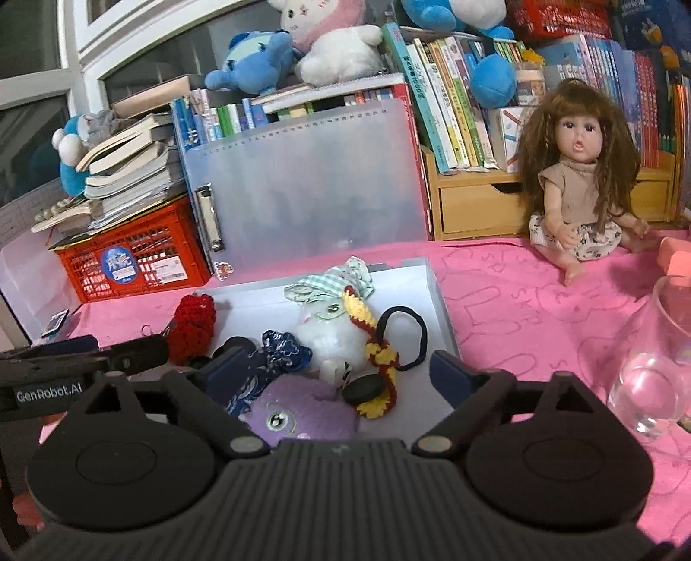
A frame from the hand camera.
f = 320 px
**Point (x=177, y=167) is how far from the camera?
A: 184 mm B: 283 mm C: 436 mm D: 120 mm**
C

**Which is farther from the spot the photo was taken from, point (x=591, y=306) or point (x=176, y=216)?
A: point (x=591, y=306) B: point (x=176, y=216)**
B

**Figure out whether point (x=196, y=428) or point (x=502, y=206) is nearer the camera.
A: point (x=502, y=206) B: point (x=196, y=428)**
B

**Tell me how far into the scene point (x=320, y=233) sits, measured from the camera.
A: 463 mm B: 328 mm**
A

